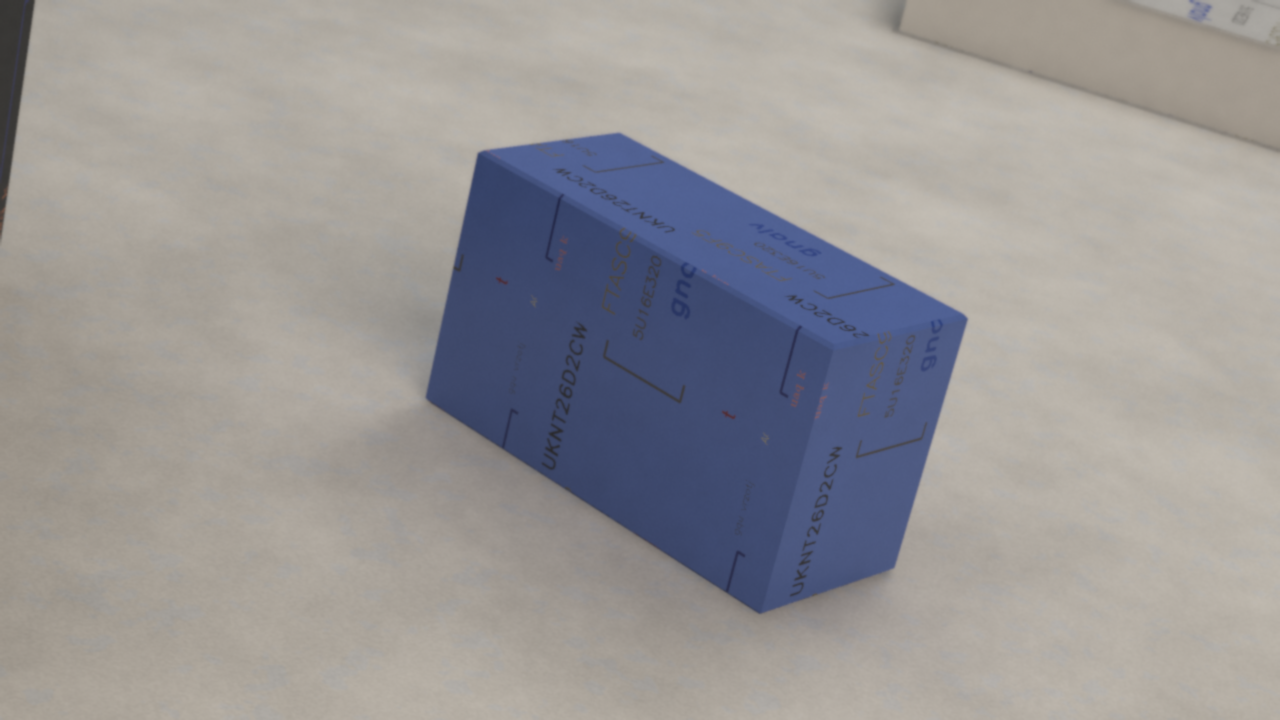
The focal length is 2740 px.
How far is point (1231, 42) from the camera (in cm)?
85.8
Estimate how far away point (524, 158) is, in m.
0.532
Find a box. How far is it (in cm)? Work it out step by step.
Position in the image: (692, 365)
Endpoints: (457, 250), (916, 493)
Span in the image = sqrt((916 - 457)**2 + (493 - 250)**2) = 519 px
Real span ~ 10.1 cm
Depth = focal length * real span / span in the image = 2740 * 10.1 / 519 = 53.3 cm
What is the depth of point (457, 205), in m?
0.658
